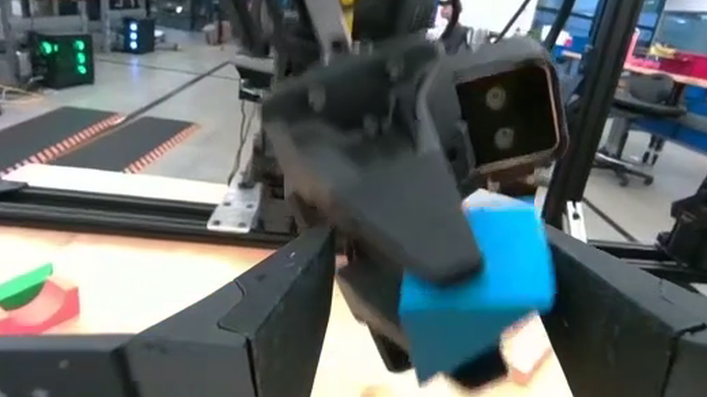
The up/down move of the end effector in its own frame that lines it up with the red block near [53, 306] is 17.7 cm down.
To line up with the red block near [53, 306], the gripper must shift left.
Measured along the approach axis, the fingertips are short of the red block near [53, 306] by 21.1 cm.
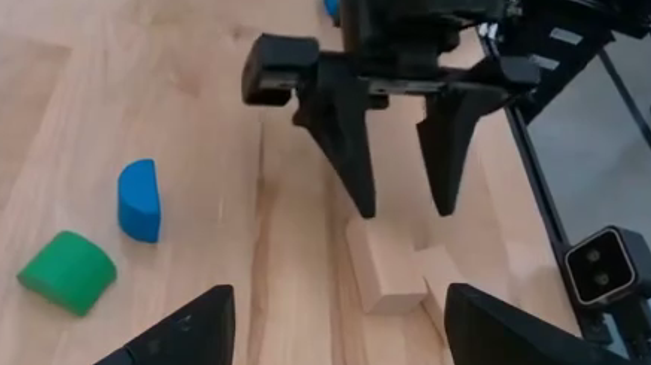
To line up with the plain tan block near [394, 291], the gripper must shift right.
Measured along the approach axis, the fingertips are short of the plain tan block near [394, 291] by 14.6 cm.
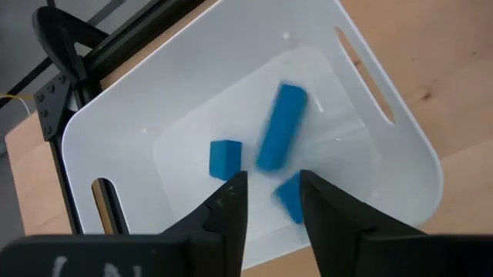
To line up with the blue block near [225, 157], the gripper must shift left.
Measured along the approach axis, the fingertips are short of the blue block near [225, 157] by 8.6 cm.
